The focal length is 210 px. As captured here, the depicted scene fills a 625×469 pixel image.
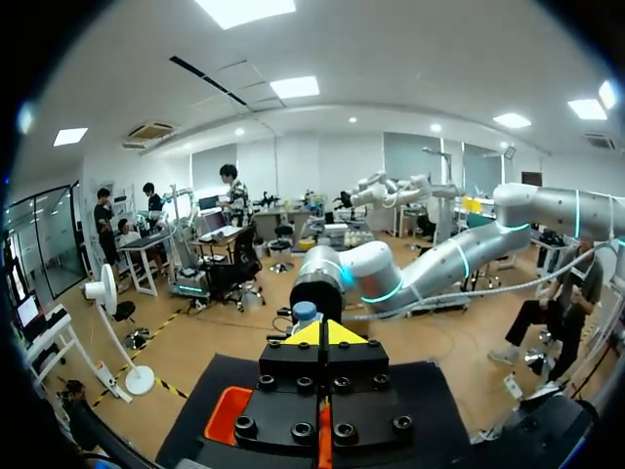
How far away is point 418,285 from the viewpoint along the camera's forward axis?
40.3 centimetres

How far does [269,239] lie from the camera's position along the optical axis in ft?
12.73

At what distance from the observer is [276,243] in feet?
10.54

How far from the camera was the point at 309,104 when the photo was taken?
2905 mm

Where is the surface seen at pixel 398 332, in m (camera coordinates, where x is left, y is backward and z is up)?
(-0.675, -1.623, -0.776)

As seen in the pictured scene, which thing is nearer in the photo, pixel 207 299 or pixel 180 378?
pixel 180 378

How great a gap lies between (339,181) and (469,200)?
3.05 metres

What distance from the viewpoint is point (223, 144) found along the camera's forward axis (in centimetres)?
449.2

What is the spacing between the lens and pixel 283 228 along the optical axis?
3206 millimetres

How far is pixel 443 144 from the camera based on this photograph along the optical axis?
14.176 feet

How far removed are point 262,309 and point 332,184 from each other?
352.4 centimetres

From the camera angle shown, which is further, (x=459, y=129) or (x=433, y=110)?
(x=459, y=129)

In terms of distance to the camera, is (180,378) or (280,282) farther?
(280,282)

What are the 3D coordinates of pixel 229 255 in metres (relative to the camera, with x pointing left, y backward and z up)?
(1.212, -2.543, -0.145)

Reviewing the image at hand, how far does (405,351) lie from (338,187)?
13.232 ft

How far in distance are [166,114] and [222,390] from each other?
3524 millimetres

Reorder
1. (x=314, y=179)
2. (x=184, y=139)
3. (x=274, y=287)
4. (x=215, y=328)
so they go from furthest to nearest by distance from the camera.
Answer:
(x=314, y=179), (x=184, y=139), (x=274, y=287), (x=215, y=328)

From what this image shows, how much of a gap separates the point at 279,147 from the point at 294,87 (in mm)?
2518

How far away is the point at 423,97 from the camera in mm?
2283

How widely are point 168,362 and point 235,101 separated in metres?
3.33

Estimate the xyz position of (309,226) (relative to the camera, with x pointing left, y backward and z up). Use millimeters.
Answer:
(142, -2255, 199)

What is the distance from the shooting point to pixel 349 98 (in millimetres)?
2680

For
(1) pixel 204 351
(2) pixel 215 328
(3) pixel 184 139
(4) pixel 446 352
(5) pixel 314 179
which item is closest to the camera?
(4) pixel 446 352
